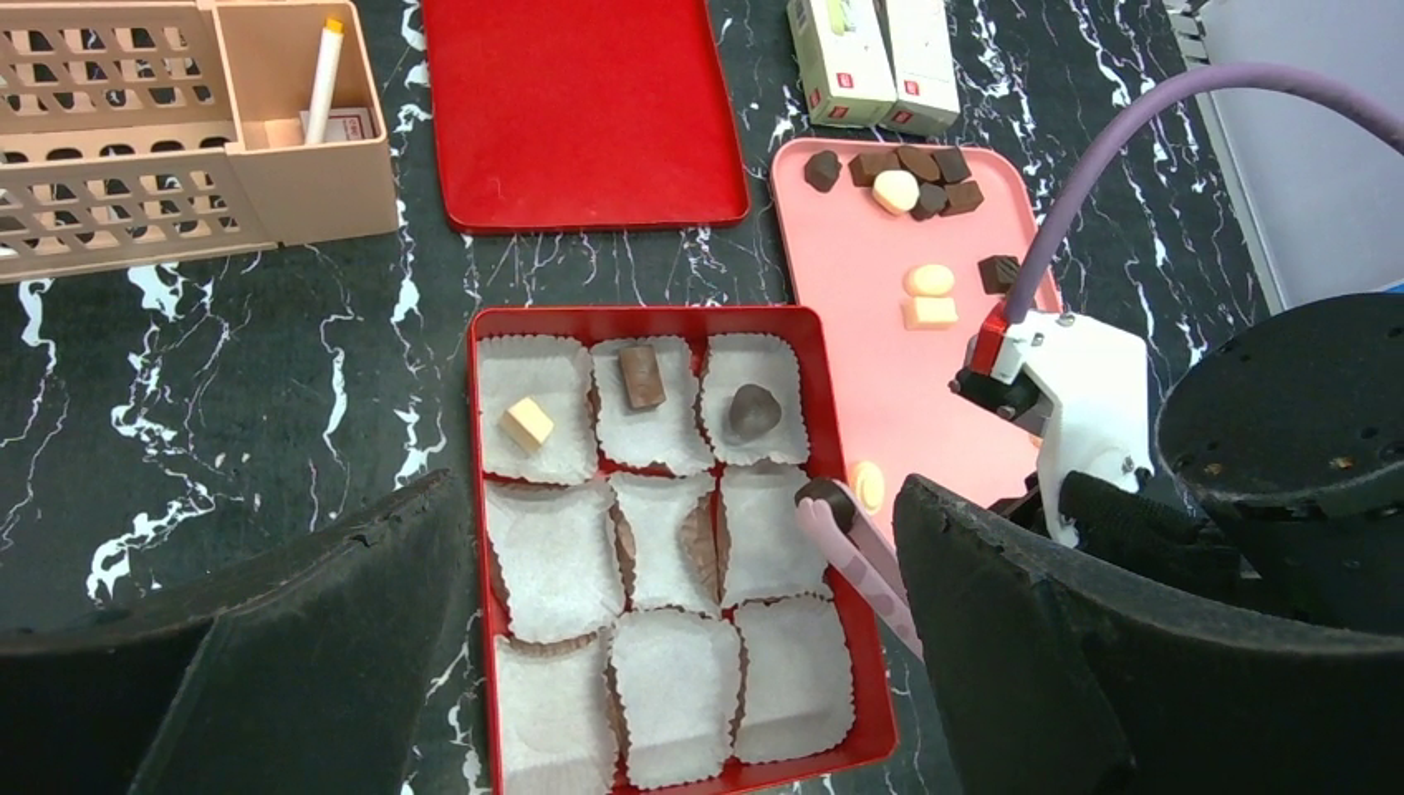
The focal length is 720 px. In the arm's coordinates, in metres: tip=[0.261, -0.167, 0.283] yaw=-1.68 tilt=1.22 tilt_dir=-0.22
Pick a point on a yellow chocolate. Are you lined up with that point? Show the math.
Yellow chocolate: at (528, 423)
Spot straight below the gripper: (541, 584)
Gap right in the picture: about -0.015 m
Gap up in the picture: about 0.083 m
Picture right, in the arm's axes = (cos(yaw), sin(yaw)) = (cos(-1.68), sin(-1.68)) = (-0.109, -0.994)
Picture up, in the arm's axes = (-sin(yaw), cos(yaw)) = (0.994, -0.109)
Move = gap right * picture right + gap up * picture up = -0.015 * (-0.109, -0.994) + 0.083 * (0.994, -0.109) = (0.084, 0.006) m
Goal = tip + move = (0.261, -0.167) + (0.084, 0.006) = (0.345, -0.161) m
Distance to move = sqrt(0.084^2 + 0.006^2) = 0.084 m
Lined up (within 0.02 m)? 0.084 >= 0.02, so no
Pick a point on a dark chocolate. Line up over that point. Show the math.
Dark chocolate: at (822, 494)
Spot straight below the gripper: (541, 584)
Gap right in the picture: about 0.129 m
Gap up in the picture: about 0.042 m
Picture right, in the arm's axes = (cos(yaw), sin(yaw)) = (cos(-1.68), sin(-1.68)) = (-0.109, -0.994)
Picture up, in the arm's axes = (-sin(yaw), cos(yaw)) = (0.994, -0.109)
Move = gap right * picture right + gap up * picture up = 0.129 * (-0.109, -0.994) + 0.042 * (0.994, -0.109) = (0.028, -0.133) m
Goal = tip + move = (0.261, -0.167) + (0.028, -0.133) = (0.289, -0.300) m
Distance to move = sqrt(0.028^2 + (-0.133)^2) = 0.136 m
Lined up already (within 0.02 m)? 0.136 >= 0.02, so no
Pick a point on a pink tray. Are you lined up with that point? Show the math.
Pink tray: at (863, 267)
Spot straight below the gripper: (541, 584)
Gap right in the picture: about 0.210 m
Gap up in the picture: about 0.226 m
Picture right, in the arm's axes = (cos(yaw), sin(yaw)) = (cos(-1.68), sin(-1.68)) = (-0.109, -0.994)
Picture up, in the arm's axes = (-sin(yaw), cos(yaw)) = (0.994, -0.109)
Move = gap right * picture right + gap up * picture up = 0.210 * (-0.109, -0.994) + 0.226 * (0.994, -0.109) = (0.202, -0.233) m
Goal = tip + move = (0.261, -0.167) + (0.202, -0.233) = (0.463, -0.400) m
Distance to move = sqrt(0.202^2 + (-0.233)^2) = 0.308 m
Lined up (within 0.02 m)? 0.308 >= 0.02, so no
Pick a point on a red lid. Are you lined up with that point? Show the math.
Red lid: at (581, 108)
Spot straight below the gripper: (541, 584)
Gap right in the picture: about 0.003 m
Gap up in the picture: about 0.311 m
Picture right, in the arm's axes = (cos(yaw), sin(yaw)) = (cos(-1.68), sin(-1.68)) = (-0.109, -0.994)
Picture up, in the arm's axes = (-sin(yaw), cos(yaw)) = (0.994, -0.109)
Move = gap right * picture right + gap up * picture up = 0.003 * (-0.109, -0.994) + 0.311 * (0.994, -0.109) = (0.309, -0.037) m
Goal = tip + move = (0.261, -0.167) + (0.309, -0.037) = (0.570, -0.204) m
Distance to move = sqrt(0.309^2 + (-0.037)^2) = 0.311 m
Lined up (within 0.02 m)? 0.311 >= 0.02, so no
